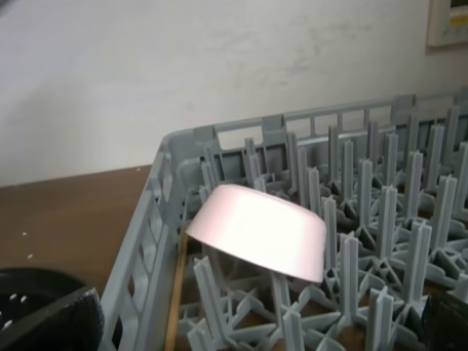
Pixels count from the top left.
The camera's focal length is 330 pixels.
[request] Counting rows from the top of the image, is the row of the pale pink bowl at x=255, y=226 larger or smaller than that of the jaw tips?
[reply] The row number is smaller for the pale pink bowl at x=255, y=226.
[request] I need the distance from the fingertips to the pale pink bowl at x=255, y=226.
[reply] 14 cm from the fingertips.
